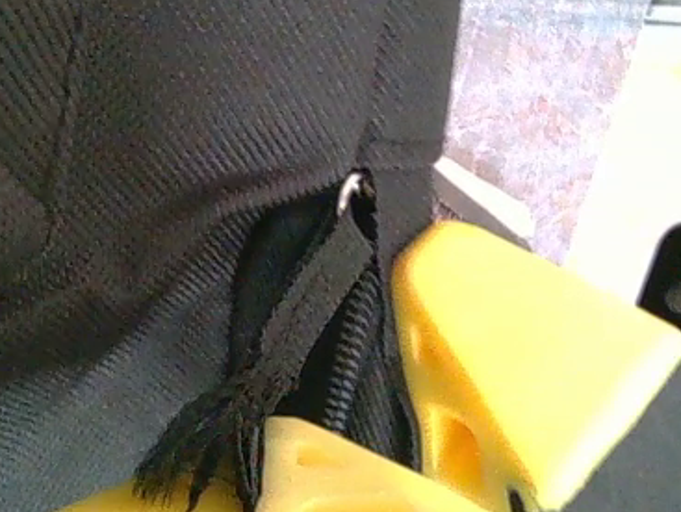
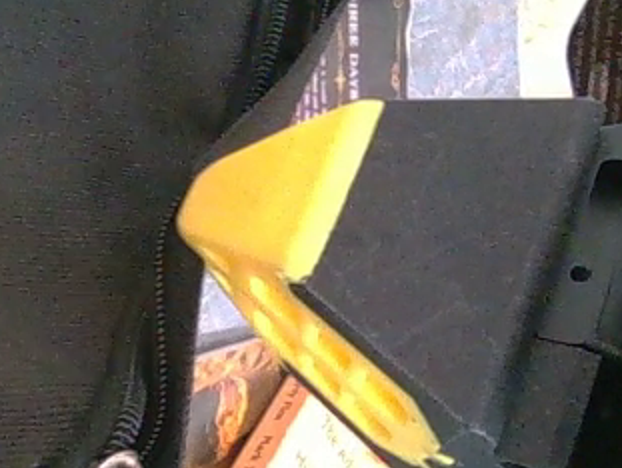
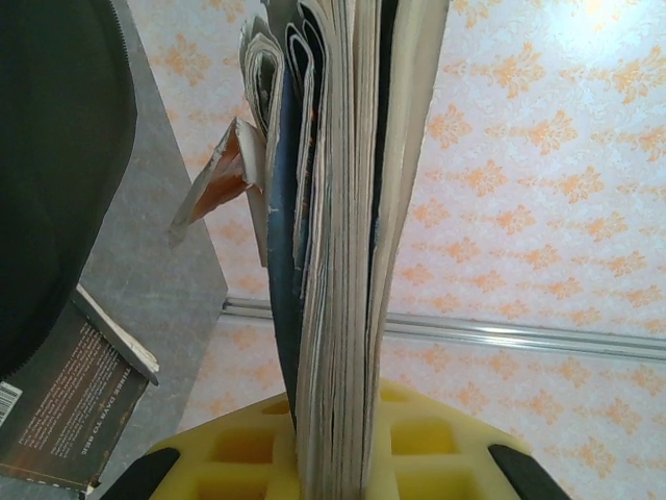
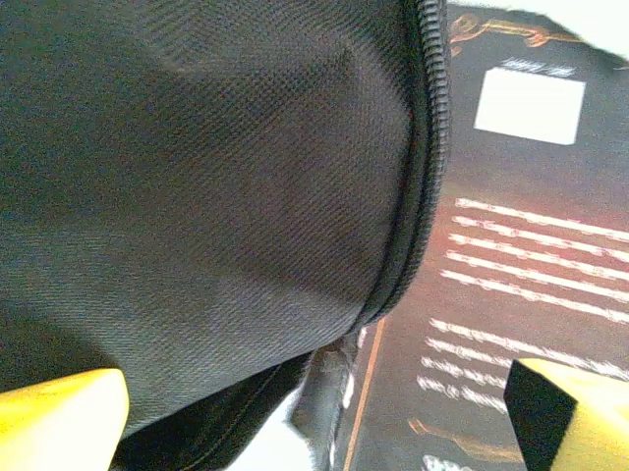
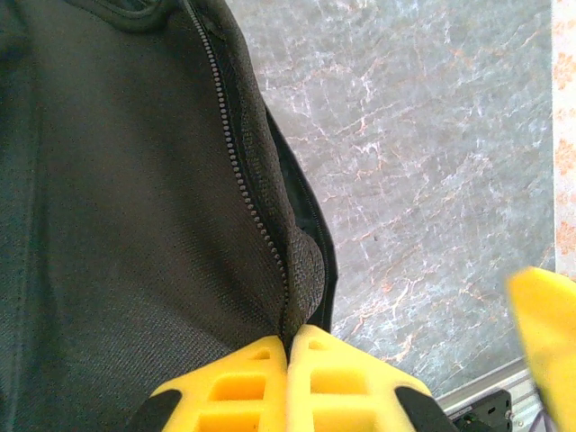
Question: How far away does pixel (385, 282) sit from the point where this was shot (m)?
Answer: I'd estimate 0.413 m.

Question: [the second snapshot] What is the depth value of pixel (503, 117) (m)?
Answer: Approximately 0.132 m.

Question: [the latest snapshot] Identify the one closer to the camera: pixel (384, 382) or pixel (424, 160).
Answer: Looks like pixel (384, 382).

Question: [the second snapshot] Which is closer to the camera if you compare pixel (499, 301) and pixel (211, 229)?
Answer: The nearer one is pixel (499, 301).

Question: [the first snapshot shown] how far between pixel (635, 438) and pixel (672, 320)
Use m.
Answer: Close to 0.090 m.

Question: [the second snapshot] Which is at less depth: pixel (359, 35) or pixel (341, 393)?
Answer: It's pixel (341, 393).

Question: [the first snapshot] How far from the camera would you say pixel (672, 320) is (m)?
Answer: The depth is 0.187 m.

